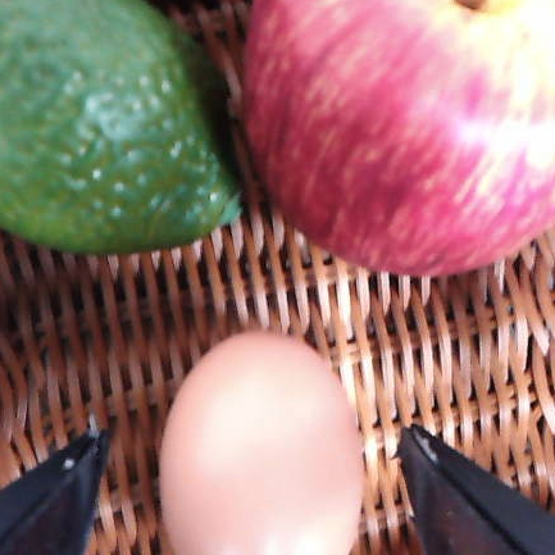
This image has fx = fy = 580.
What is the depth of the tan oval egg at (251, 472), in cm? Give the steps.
Actual size ≈ 4.1 cm
Opposite edges: (160, 472), (362, 472)
Size in pixels = 362 - 160 = 202 px
Distance = focal length * actual size / size in pixels = 580 * 4.1 / 202 = 11.8 cm
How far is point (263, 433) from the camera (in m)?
0.109
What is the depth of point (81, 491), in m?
0.107
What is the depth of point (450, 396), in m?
0.152
